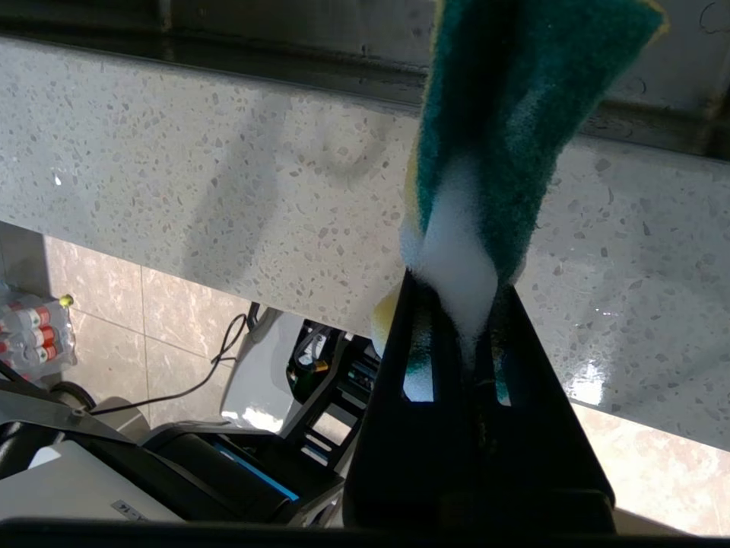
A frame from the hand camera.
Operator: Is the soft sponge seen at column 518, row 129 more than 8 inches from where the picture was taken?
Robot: nope
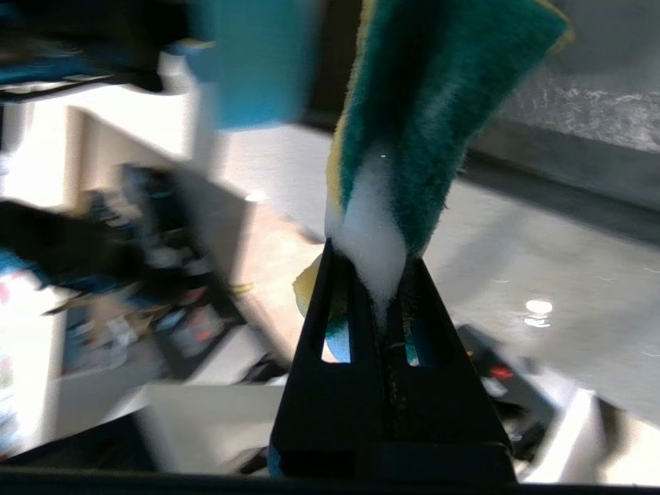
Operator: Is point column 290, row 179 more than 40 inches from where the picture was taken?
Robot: nope
